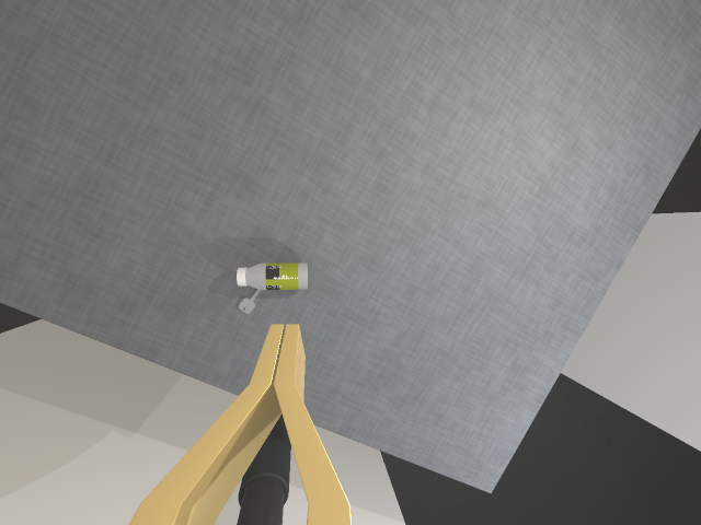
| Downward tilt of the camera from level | 78° |
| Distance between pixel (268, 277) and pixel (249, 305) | 3in |
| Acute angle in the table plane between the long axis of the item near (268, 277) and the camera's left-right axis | 1° |
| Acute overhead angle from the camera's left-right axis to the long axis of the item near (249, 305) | 51° |
